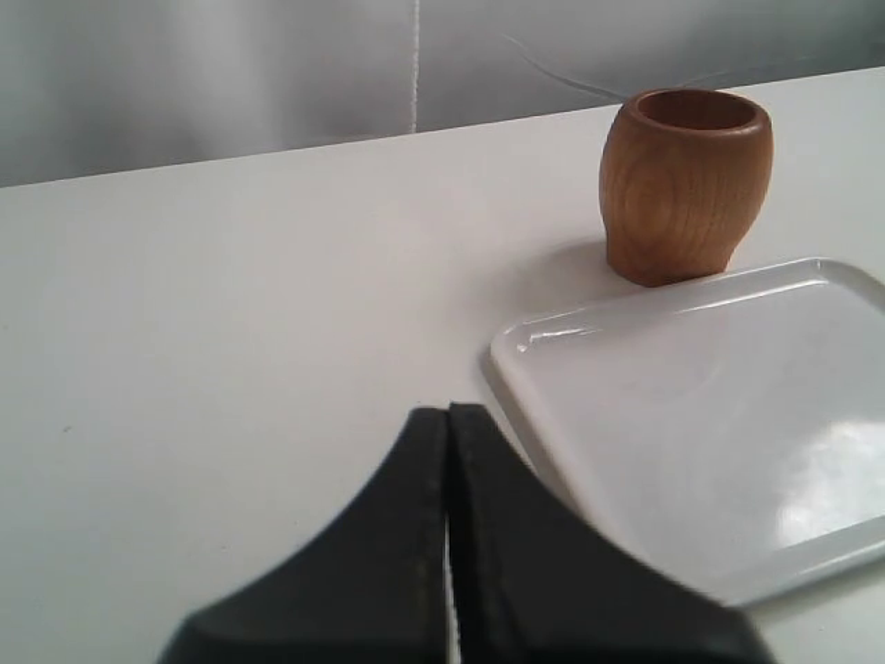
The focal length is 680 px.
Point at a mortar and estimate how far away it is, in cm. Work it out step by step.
Position in the image: (685, 181)
Endpoints: (686, 89), (686, 280)
Size in the image = 280 - 89 = 191 px
True size ~ 11.1 cm
Depth = focal length * true size / size in the image = 680 * 11.1 / 191 = 39.5 cm
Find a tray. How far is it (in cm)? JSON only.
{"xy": [719, 417], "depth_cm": 33.3}
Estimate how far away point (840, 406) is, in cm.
33.4
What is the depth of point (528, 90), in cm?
71.0
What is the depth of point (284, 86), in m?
0.642
